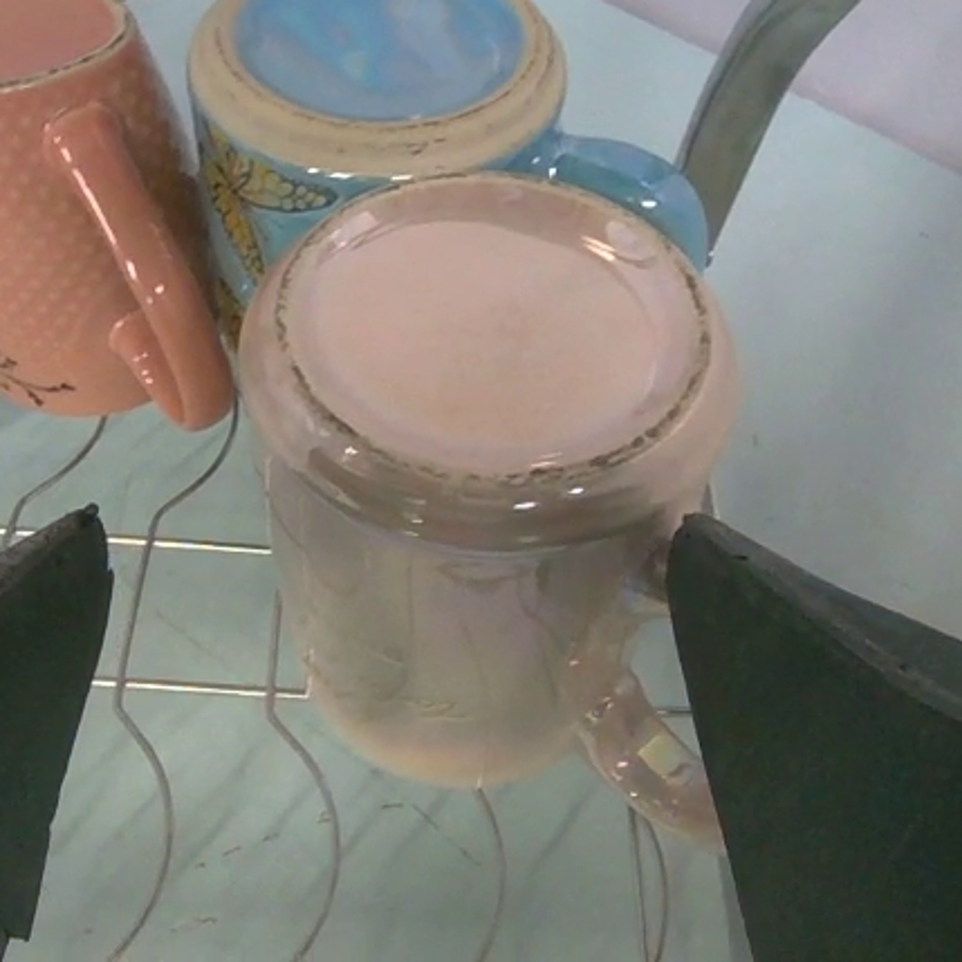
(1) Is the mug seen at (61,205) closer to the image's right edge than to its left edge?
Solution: no
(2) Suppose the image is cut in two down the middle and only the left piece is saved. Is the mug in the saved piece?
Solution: yes
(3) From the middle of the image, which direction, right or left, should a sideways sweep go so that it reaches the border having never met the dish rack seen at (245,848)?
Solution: right
